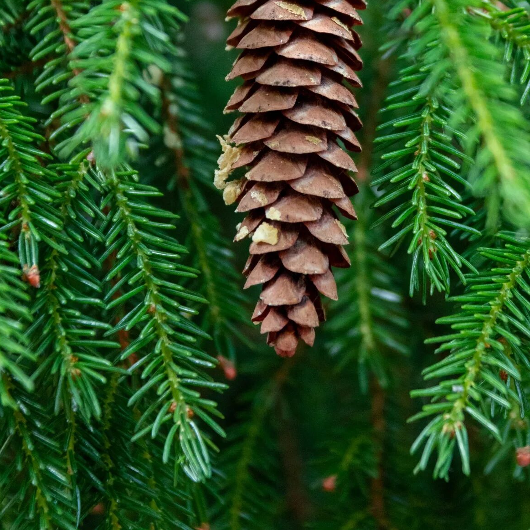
Input: the depth at the hanging pine cone at pixel 295,109?
Options: 5 inches | 10 inches | 2 inches | 1 inch
Output: 10 inches
Input: I'd like the distance from the camera to the conifer branch at pixel 158,324.
Options: 5 inches | 2 inches | 10 inches | 1 inch
Output: 10 inches
